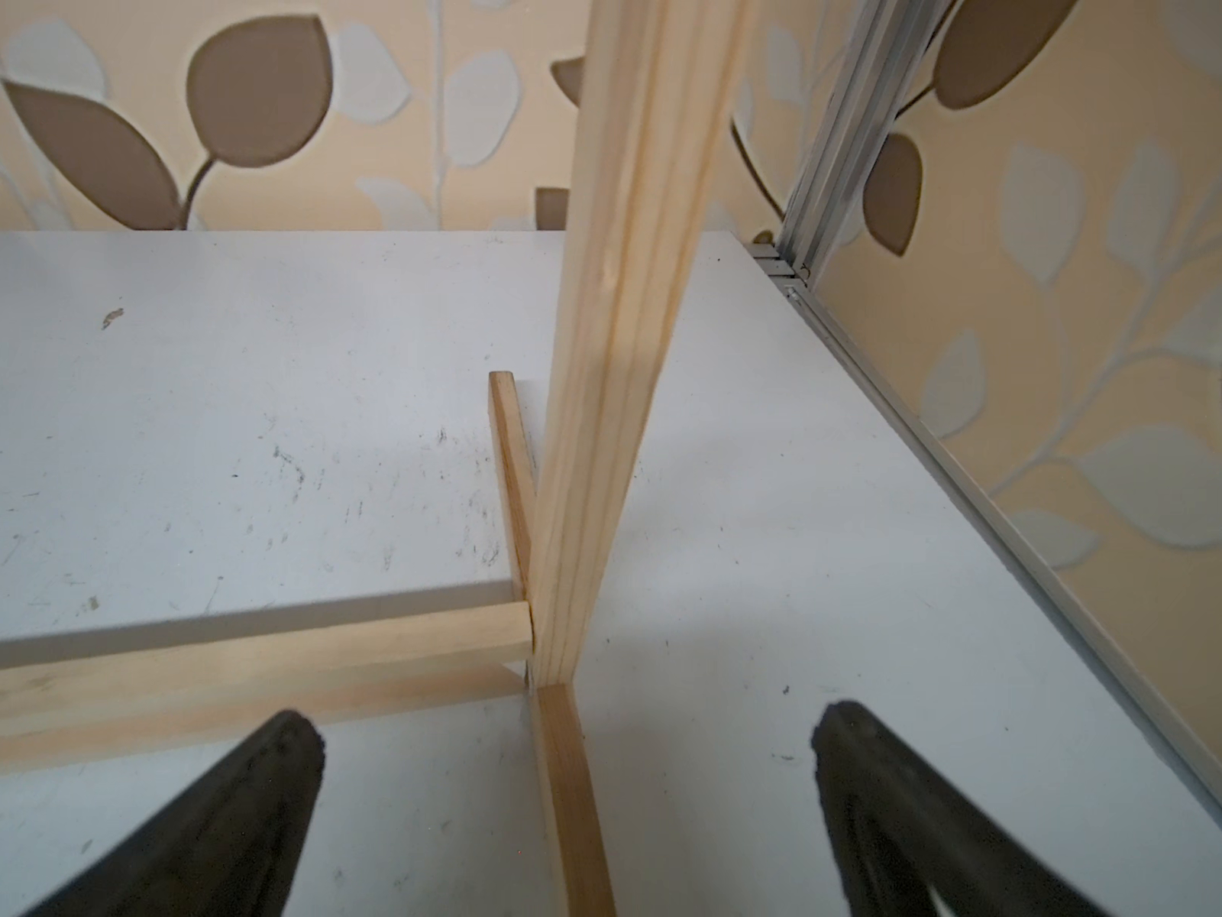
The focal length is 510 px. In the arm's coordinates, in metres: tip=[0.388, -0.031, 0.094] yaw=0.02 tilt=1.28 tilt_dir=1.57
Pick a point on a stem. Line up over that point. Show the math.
Stem: pixel (208, 163)
Where the gripper would land: (542, 842)
Error right in the picture ≈ -0.235 m
Error up in the picture ≈ 0.335 m
Picture right, in the arm's axes = (cos(yaw), sin(yaw)) = (cos(0.02), sin(0.02)) = (1.000, 0.020)
Picture up, in the arm's axes = (-sin(yaw), cos(yaw)) = (-0.020, 1.000)
Move = error right · picture right + error up · picture up = -0.235 · (1.000, 0.020) + 0.335 · (-0.020, 1.000) = (-0.242, 0.330) m
New position = tip + move = (0.388, -0.031) + (-0.242, 0.330) = (0.146, 0.299) m
Distance to move = √((-0.242)² + 0.330²) = 0.409 m
Already lined up (within 0.02 m)? 0.409 ≥ 0.02, so no
